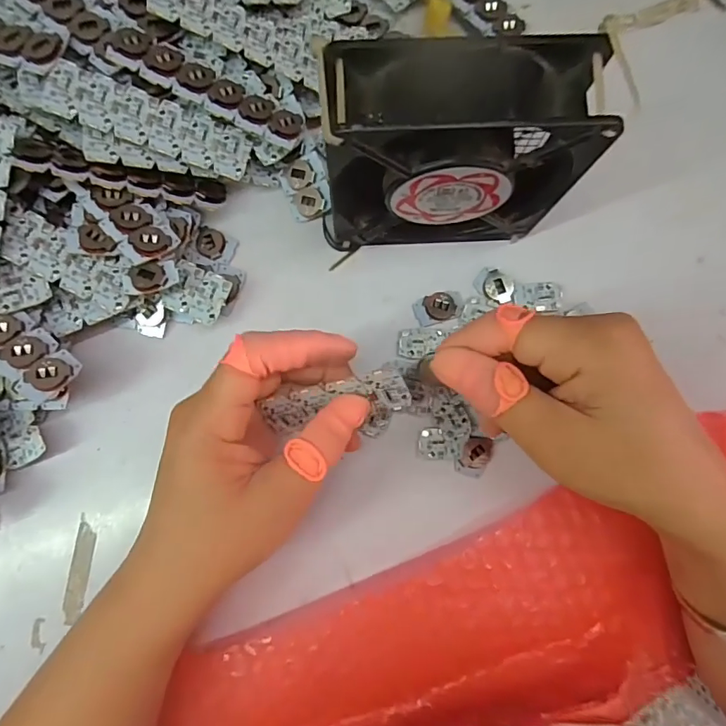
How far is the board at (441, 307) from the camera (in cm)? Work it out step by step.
Edges: (414, 315), (462, 300)
Physical span ≈ 3.1 cm
Span in the image = √((462 - 414)² + (315 - 300)²) = 50 px
Focal length ≈ 470 px
Distance = focal length × physical span / span in the image = 470 × 3.1 / 50 = 29.1 cm
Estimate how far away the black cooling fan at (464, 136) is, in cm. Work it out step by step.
Edges: (322, 131), (622, 131)
Physical span ≈ 15.3 cm
Span in the image = 622 - 322 = 300 px
Distance = focal length × physical span / span in the image = 470 × 15.3 / 300 = 24.0 cm
